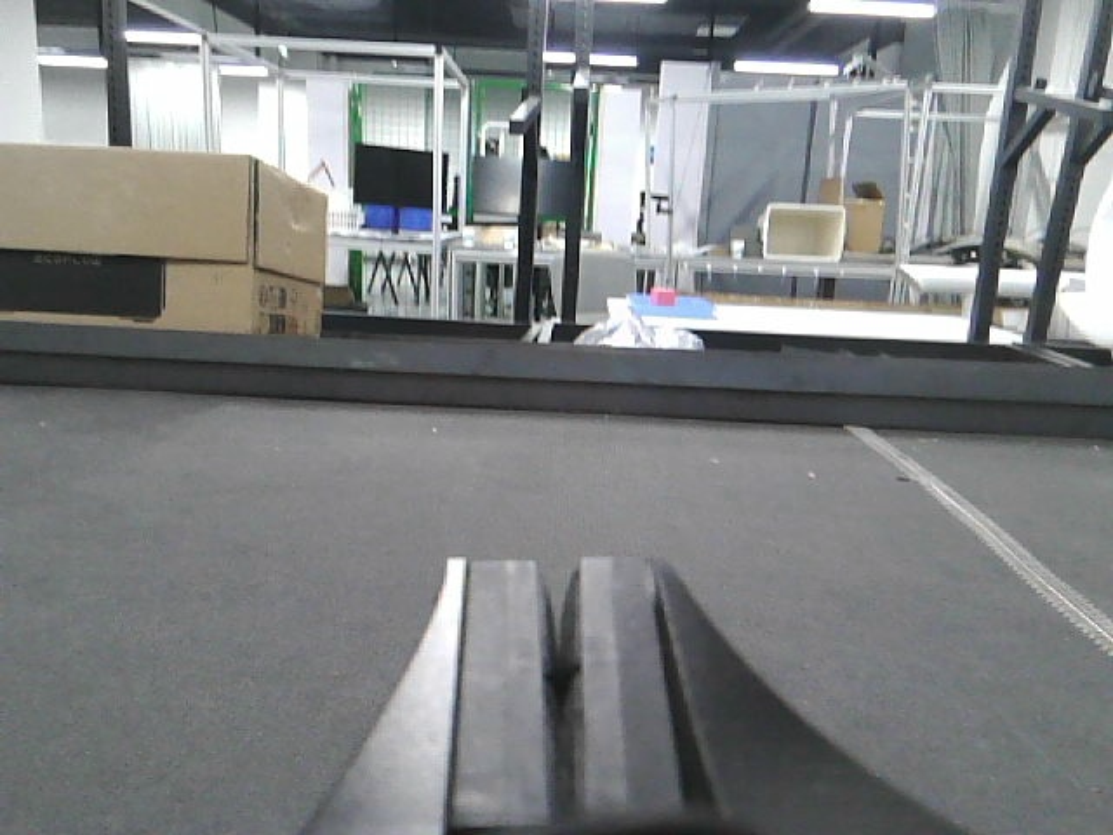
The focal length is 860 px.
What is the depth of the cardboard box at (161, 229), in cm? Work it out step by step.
Actual span ≈ 20.5 cm
Edges: (156, 328), (166, 152)
Span in pixels = √((166 - 156)² + (328 - 152)²) = 176 px
Distance = focal length × actual span / span in pixels = 860 × 20.5 / 176 = 100.2 cm
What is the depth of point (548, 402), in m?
1.014
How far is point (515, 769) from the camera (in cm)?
7.8
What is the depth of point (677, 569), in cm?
59.7
